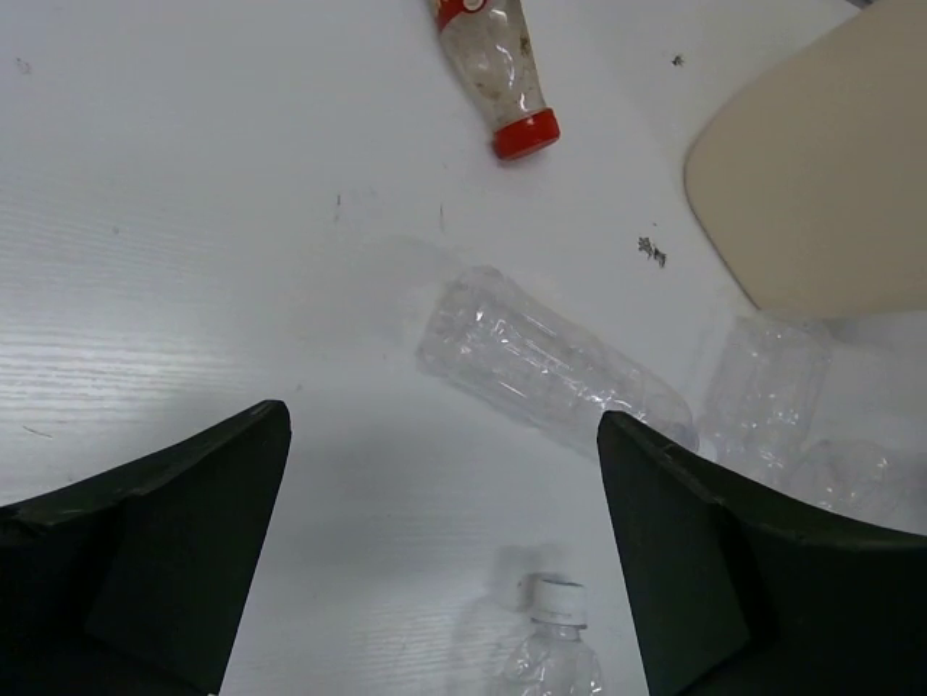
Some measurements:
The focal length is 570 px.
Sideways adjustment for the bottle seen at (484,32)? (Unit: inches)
About 0.6 in to the right.
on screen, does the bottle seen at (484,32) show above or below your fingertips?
The bottle seen at (484,32) appears above the fingertips in the picture.
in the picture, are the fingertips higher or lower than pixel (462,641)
In the picture, the fingertips appear higher than pixel (462,641).
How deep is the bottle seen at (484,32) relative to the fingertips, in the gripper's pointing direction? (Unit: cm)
Something like 26.9 cm.
